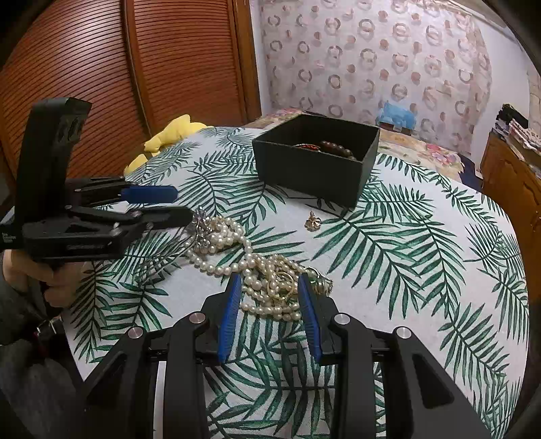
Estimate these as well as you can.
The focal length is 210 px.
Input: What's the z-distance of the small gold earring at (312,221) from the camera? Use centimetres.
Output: 20.2 cm
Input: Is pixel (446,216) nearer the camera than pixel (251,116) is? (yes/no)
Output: yes
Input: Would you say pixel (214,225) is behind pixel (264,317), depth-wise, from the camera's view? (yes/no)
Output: yes
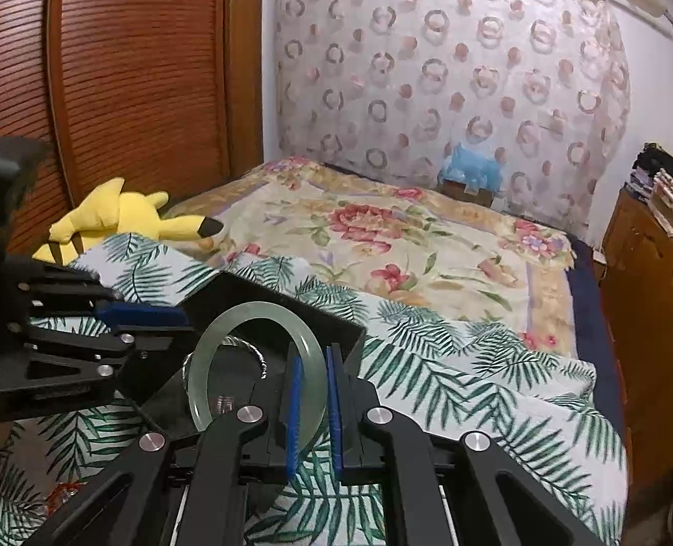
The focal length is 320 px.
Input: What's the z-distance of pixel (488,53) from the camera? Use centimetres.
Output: 131.7 cm
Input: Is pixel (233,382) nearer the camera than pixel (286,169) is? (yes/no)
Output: yes
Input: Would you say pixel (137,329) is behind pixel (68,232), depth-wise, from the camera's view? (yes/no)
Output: no
